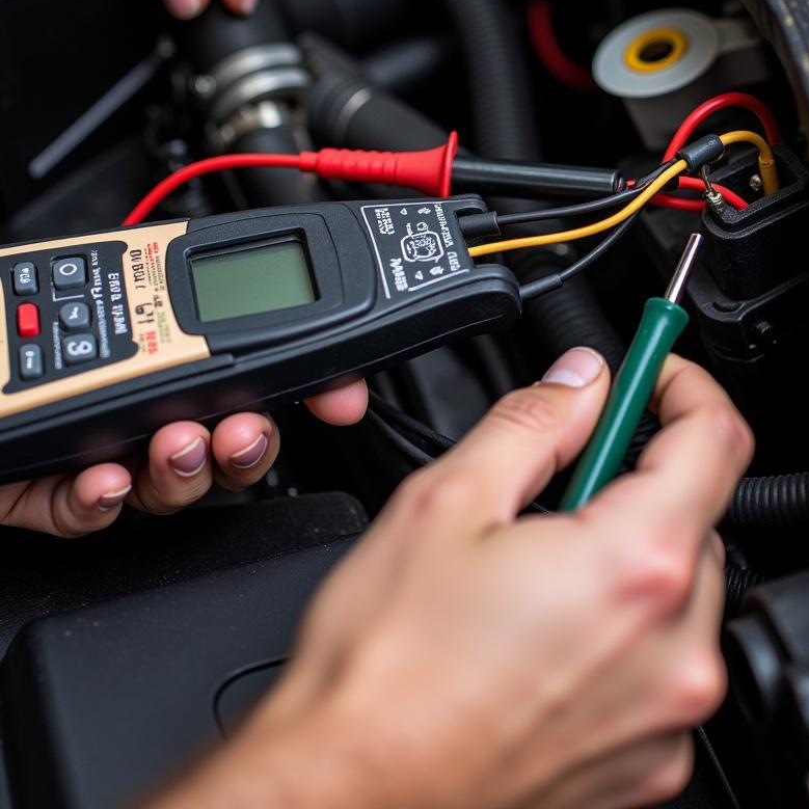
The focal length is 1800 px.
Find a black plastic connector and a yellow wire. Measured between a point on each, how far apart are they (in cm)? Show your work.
Black plastic connector: pixel (765, 230), depth ≈ 53.8 cm
Yellow wire: pixel (594, 225), depth ≈ 56.3 cm
Gap in the image plane ≈ 5.0 cm
Depth gap = 56.3 − 53.8 = 2.5 cm
Straight-line distance = √(gap in the image plane² + depth gap²) = √(5.0² + 2.5²) = 5.6 cm
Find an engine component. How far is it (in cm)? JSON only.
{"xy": [674, 65], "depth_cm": 62.2}
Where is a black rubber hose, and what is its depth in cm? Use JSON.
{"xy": [487, 89], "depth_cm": 70.9}
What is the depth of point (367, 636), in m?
0.452
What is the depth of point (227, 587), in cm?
53.4
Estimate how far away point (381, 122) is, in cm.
67.1
